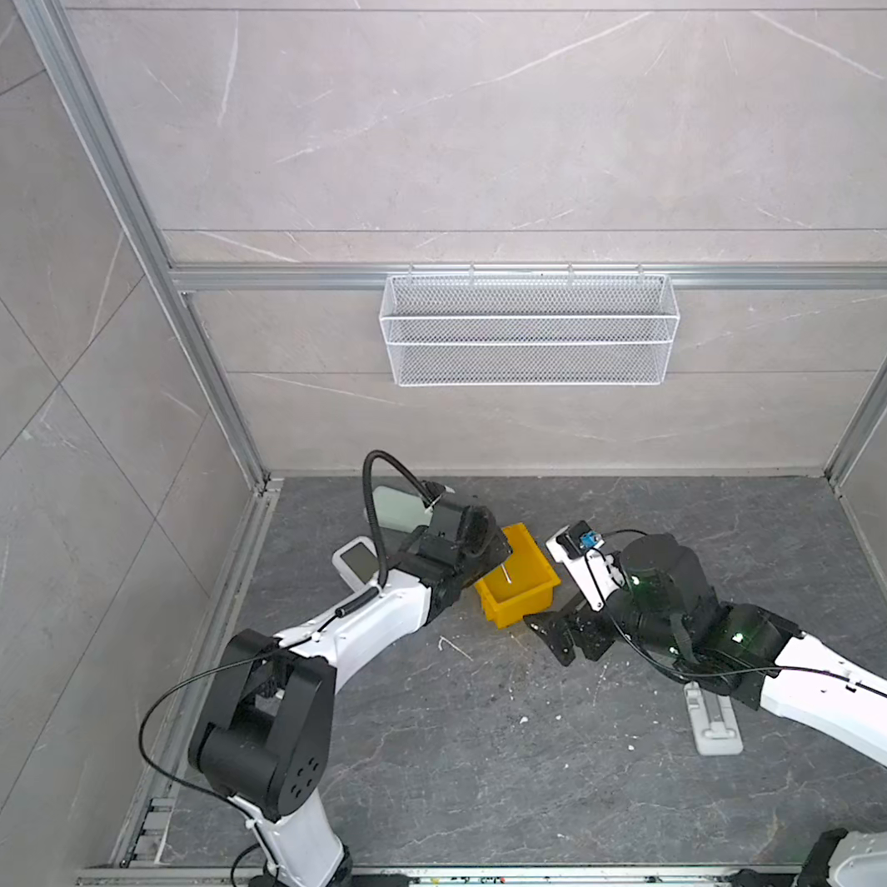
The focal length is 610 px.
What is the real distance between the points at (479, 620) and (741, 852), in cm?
50.0
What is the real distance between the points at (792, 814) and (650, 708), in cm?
22.9
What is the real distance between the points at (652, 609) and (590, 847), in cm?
41.2
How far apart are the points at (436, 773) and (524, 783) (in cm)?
12.5
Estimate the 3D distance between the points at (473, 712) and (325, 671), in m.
0.471
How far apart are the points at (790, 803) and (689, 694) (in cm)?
19.2
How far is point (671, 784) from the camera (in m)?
0.850
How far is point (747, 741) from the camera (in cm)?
88.8
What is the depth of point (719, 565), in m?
1.096
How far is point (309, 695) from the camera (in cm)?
46.6
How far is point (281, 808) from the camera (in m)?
0.474
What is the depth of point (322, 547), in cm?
112.4
